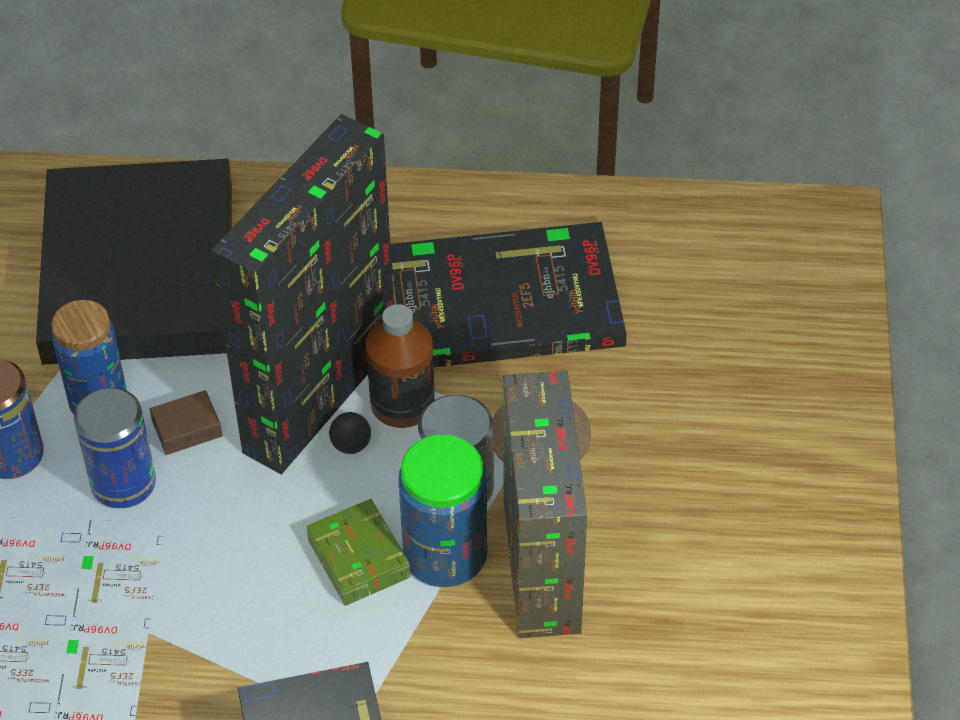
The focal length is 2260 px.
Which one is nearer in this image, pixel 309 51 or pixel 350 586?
pixel 350 586

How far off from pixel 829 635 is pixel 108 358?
76.3 centimetres

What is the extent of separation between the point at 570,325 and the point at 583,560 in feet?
1.255

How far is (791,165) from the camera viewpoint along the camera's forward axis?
3754mm

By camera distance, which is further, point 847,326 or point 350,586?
point 847,326

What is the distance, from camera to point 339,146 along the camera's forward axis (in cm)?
214.3

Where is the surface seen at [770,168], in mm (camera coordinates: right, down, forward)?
(482, -318, 3750)

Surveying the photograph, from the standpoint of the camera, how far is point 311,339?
2.216 meters

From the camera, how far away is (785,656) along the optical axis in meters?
2.163

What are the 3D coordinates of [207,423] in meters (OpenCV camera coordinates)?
(-0.278, 0.065, 2.309)

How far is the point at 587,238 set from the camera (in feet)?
8.088

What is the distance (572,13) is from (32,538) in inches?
54.92

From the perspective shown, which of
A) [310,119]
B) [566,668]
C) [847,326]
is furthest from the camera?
[310,119]

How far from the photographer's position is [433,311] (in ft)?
7.886

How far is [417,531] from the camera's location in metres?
2.144

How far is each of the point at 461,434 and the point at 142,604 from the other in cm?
35.3

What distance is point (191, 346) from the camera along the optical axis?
2382 mm
